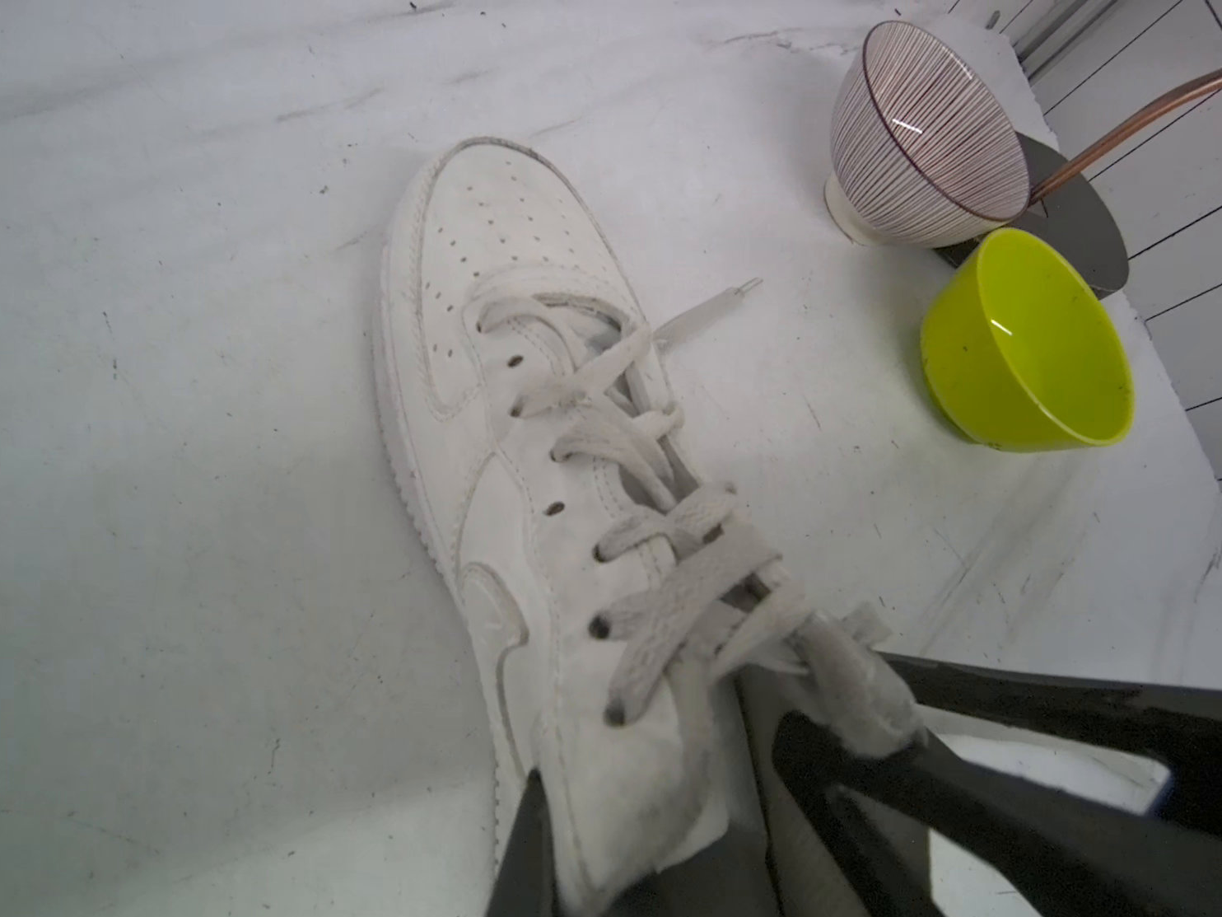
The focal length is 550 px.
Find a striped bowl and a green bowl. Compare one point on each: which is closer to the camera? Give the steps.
Striped bowl: at (928, 183), depth ~ 25.8 cm
Green bowl: at (1054, 344), depth ~ 31.0 cm
Compare the depths: 25.8 < 31.0
Closer to the camera: striped bowl
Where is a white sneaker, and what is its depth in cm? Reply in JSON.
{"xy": [587, 544], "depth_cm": 9.7}
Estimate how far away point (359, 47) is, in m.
0.222
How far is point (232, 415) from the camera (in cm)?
16.7
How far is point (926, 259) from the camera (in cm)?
33.8
